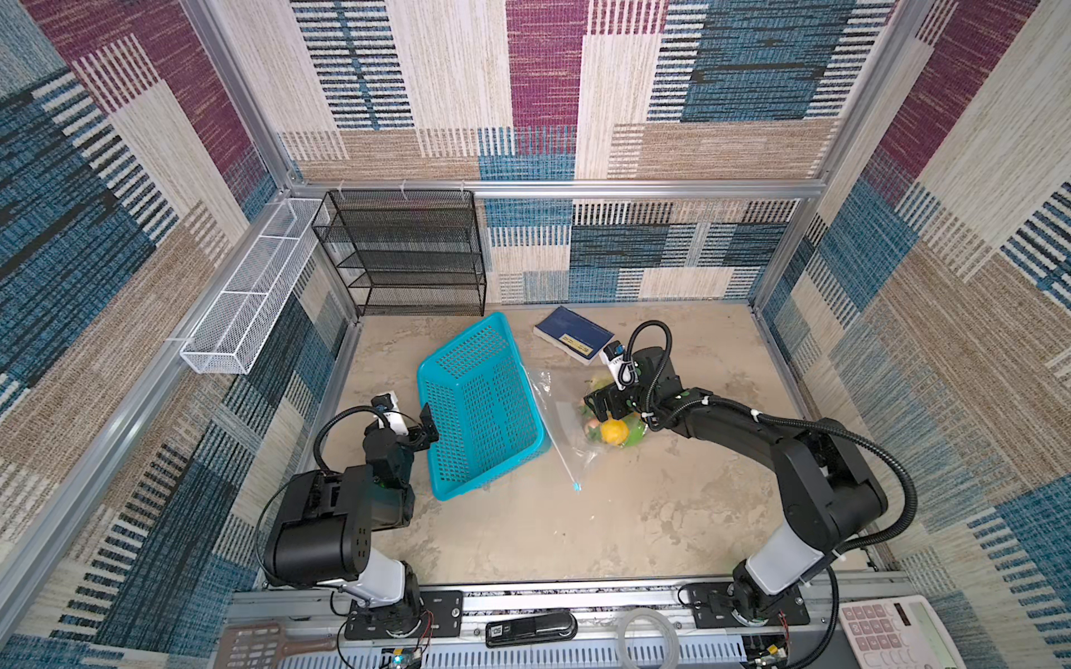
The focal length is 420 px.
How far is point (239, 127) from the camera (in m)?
0.809
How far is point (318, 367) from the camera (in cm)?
108.6
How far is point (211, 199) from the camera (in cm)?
73.7
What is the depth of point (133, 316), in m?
0.592
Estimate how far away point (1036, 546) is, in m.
0.574
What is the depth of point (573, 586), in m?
0.789
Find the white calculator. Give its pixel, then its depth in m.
(897, 632), 0.708 m
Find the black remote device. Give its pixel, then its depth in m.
(561, 625), 0.685 m
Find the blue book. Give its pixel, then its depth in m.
(573, 334), 1.145 m
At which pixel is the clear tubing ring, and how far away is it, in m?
(623, 657), 0.710 m
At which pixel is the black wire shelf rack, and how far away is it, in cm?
(397, 253), 111.8 cm
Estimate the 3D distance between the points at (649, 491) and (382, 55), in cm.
97.8
